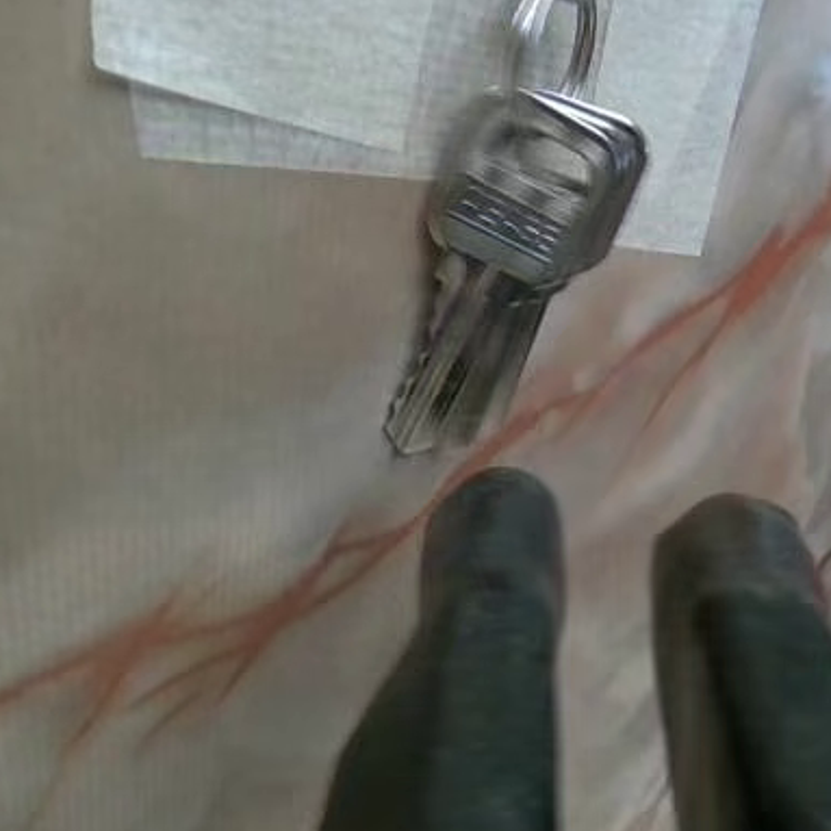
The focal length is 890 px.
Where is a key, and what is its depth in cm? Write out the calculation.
Position in the image: (532, 196)
Edge pixels: (417, 453), (574, 100)
Apparent size = sqrt((574 - 417)**2 + (453 - 100)**2) = 386 px
Real size ~ 5.7 cm
Distance = focal length * real size / apparent size = 890 * 5.7 / 386 = 13.1 cm
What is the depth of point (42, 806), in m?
0.12
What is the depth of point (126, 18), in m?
0.08
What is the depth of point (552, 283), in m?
0.13
